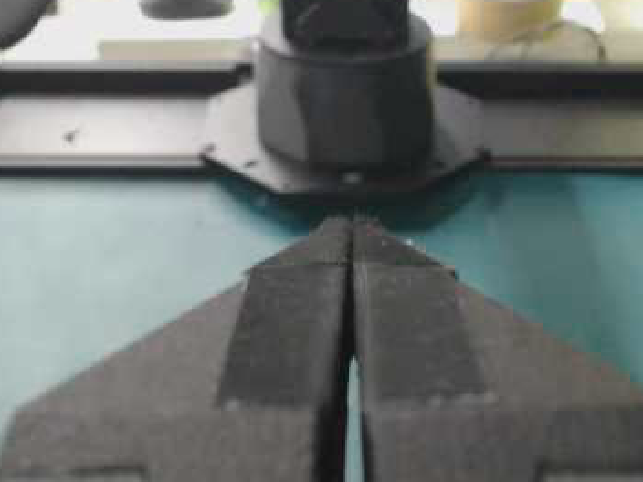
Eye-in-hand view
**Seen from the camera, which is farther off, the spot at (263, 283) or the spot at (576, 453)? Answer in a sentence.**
The spot at (263, 283) lies farther out.

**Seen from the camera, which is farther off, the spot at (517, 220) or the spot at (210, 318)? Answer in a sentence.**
The spot at (517, 220) lies farther out.

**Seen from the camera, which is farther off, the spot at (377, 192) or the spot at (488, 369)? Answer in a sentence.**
The spot at (377, 192) lies farther out.

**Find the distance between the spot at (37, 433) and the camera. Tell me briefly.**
About 87 millimetres from the camera.

